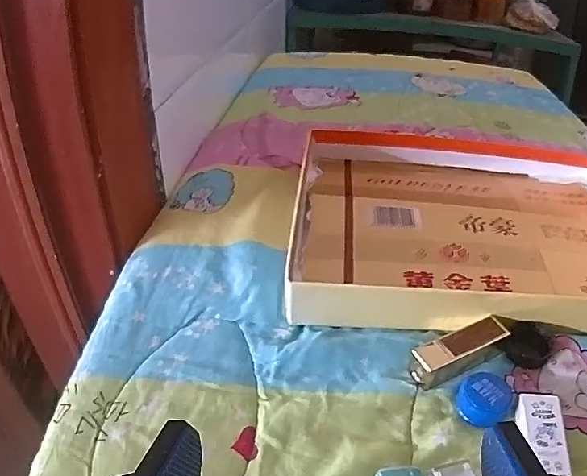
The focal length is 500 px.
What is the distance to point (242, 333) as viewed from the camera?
0.291 metres

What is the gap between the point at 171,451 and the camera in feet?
0.320

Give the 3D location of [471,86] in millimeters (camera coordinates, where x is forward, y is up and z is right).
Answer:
(717, 242, 269)

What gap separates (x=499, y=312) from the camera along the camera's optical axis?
0.275m

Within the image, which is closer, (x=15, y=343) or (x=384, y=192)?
(x=384, y=192)

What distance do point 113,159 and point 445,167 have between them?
11.84 inches

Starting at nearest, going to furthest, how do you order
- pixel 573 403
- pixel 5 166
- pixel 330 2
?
pixel 573 403, pixel 5 166, pixel 330 2

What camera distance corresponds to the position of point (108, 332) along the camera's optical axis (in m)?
0.294

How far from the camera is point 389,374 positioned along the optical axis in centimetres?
26.4

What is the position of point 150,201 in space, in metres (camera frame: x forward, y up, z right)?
(0.404, 0.032, -0.119)

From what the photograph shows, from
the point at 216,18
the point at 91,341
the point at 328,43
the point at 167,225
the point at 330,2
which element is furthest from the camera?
the point at 328,43

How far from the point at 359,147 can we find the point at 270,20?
62.9 cm

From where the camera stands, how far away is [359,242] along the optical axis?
0.356 meters

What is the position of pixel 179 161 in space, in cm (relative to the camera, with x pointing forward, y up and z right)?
(47.1, 7.5, -11.0)

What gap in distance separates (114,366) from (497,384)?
0.706 ft

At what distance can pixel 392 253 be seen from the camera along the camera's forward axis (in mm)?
348

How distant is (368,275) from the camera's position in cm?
33.0

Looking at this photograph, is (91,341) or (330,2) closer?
(91,341)

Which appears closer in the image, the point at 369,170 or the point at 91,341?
the point at 91,341

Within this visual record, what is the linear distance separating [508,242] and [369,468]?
22.0cm

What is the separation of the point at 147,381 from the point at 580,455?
23.9 cm

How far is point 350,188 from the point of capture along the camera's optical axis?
1.378 feet

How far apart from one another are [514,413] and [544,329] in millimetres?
67
